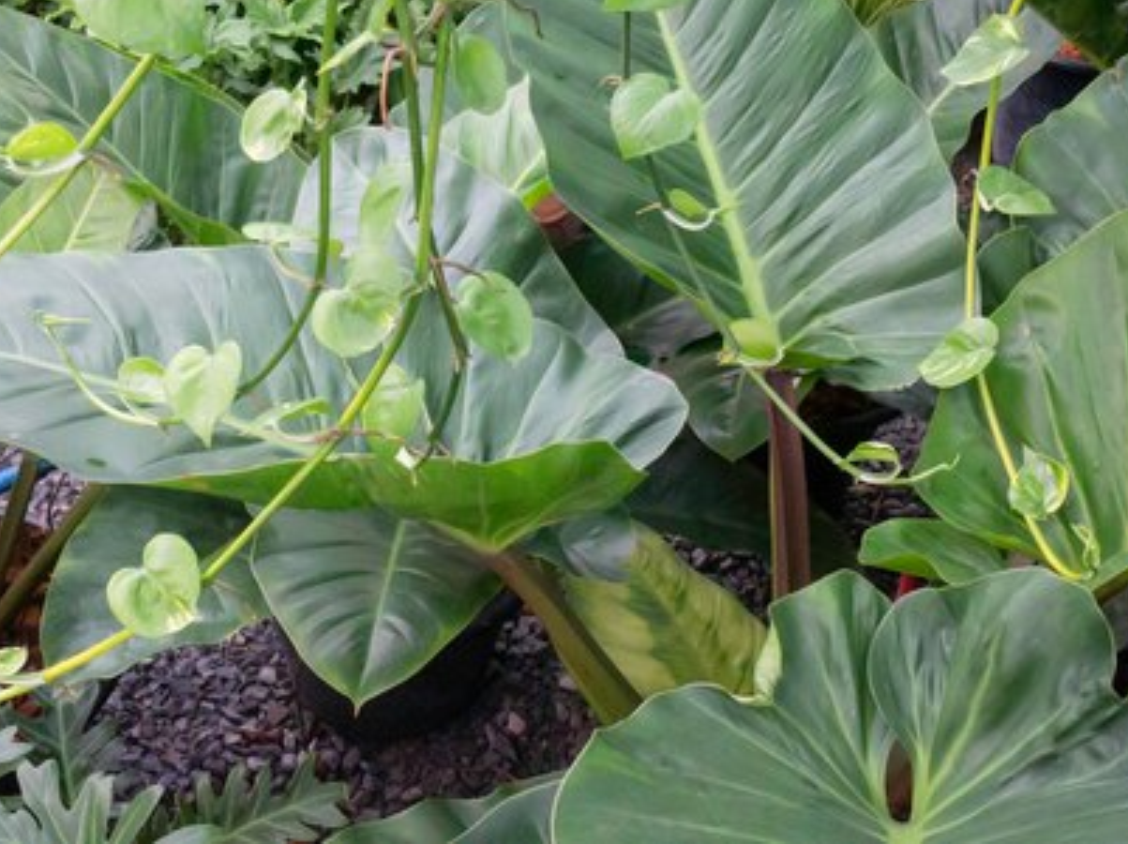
Of the black plastic pot at 417,690 and the large green leaf at 248,308, the more distant from the viewpoint is the black plastic pot.
From where the picture was taken, the elephant ear leaf at 752,150 is about 2.05 metres away.
The distance between the lens and the plant stem at 786,496 is 2.06 metres.
